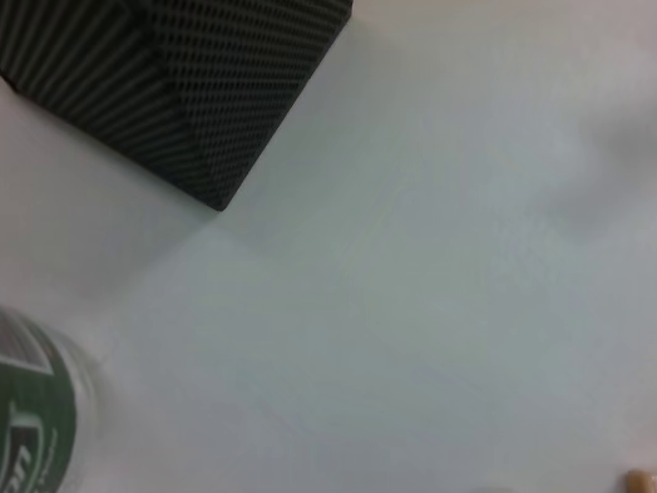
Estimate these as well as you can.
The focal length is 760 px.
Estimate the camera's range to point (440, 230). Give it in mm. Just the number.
213
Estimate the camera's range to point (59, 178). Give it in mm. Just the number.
215
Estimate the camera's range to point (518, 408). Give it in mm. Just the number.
200
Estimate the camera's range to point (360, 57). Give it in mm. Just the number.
226
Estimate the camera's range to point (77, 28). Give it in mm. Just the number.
138
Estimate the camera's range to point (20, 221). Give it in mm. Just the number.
211
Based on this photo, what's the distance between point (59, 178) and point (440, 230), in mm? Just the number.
107
